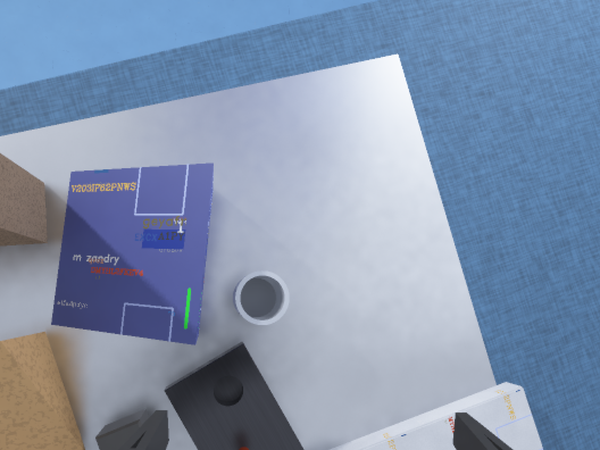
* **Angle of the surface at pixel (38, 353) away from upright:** 0 degrees
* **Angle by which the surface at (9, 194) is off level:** 90 degrees
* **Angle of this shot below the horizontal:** 75 degrees
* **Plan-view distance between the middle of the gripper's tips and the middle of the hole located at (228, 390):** 28 mm
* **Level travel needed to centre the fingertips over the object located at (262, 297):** 41 mm
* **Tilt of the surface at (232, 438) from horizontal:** 0 degrees
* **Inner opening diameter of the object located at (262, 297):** 27 mm
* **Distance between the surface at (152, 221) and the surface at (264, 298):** 90 mm
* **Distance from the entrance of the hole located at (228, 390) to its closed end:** 11 mm
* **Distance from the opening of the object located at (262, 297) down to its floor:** 34 mm
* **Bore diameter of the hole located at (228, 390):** 19 mm
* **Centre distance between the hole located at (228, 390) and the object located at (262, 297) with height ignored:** 63 mm
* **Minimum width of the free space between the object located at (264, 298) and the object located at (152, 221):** 20 mm
